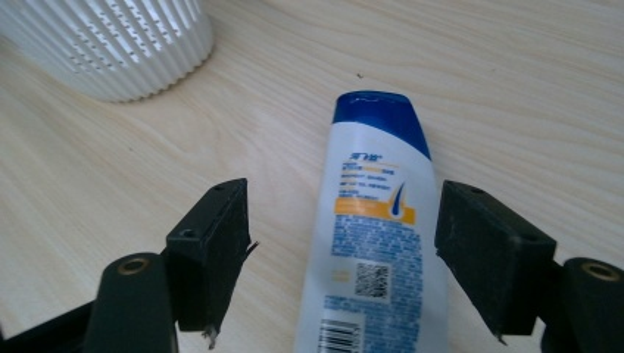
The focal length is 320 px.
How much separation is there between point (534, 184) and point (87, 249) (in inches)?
9.93

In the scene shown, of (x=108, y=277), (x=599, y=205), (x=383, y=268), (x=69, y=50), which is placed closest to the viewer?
(x=108, y=277)

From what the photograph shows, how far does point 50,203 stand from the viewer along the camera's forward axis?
200mm

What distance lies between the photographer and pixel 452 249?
91 millimetres

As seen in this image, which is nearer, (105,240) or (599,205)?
(599,205)

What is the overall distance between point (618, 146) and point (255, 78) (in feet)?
0.730

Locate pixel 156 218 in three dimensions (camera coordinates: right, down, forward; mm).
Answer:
(-91, 25, 187)

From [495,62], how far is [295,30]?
144 mm

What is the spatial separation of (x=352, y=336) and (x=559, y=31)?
242mm

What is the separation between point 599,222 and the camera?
0.158 metres

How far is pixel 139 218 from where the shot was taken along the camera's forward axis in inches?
7.41

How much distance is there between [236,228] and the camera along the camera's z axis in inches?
3.51

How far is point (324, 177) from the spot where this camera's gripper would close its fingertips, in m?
0.042

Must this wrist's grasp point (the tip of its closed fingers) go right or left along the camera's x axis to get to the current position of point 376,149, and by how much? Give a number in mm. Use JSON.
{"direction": "right", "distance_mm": 21}

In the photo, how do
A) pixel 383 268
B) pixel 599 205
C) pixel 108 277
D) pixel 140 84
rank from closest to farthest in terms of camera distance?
pixel 108 277
pixel 383 268
pixel 599 205
pixel 140 84

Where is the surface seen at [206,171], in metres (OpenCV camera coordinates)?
(-0.065, -0.003, 0.198)

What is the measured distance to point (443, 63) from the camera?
21.5 cm

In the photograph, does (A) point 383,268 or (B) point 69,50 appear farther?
(B) point 69,50

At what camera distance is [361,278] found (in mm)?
125

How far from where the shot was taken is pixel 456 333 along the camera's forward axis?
5.67 inches

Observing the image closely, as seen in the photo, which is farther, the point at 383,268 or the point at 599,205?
the point at 599,205

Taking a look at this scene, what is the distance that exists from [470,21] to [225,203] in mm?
234

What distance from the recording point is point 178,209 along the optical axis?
0.188 meters

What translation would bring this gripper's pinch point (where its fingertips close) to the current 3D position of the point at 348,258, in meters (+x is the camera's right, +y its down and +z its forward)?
(0.006, 0.026, 0.016)

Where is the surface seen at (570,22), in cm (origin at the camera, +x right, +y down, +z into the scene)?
(17.8, -10.6, 21.9)

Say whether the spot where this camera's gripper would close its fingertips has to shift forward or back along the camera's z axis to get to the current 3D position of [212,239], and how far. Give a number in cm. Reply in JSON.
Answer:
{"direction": "back", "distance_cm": 4.1}

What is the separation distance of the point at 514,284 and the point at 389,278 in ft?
0.204
